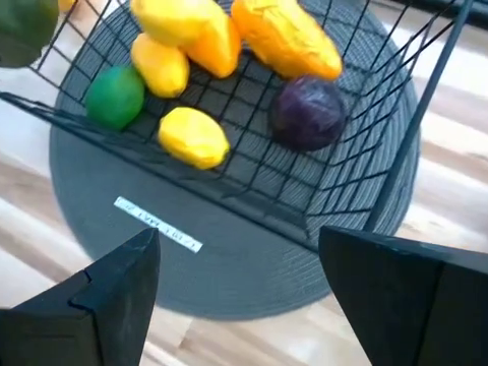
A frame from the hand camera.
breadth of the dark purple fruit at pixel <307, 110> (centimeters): 6.4
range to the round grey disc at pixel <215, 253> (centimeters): 31.2
